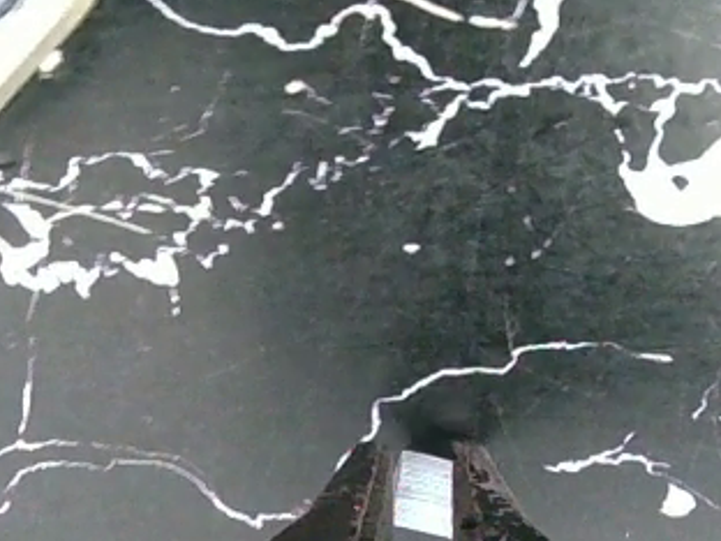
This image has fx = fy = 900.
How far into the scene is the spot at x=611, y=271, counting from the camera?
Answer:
Approx. 138 mm.
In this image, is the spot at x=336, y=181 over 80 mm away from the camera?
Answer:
Yep.
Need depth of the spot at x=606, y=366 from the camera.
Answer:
Approx. 143 mm.
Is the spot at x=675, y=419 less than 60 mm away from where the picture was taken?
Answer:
Nope.
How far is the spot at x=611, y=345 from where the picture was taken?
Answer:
Approx. 142 mm.
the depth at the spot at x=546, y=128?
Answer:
Approx. 132 mm.
